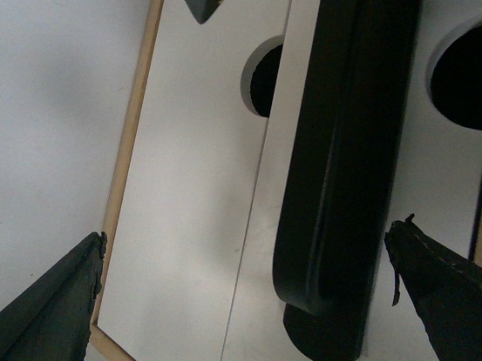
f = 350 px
- Give the straight-line distance between the spot at (421,179) and the tool tip. Round it. Tell me briefly.
- About 0.07m from the spot at (421,179).
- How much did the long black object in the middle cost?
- I can't tell what it cost from the photo.
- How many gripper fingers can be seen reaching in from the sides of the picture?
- Two gripper fingers can be seen, one on each side.
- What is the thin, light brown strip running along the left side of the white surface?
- It looks like a tan, wood-coloured edge of the white panel.
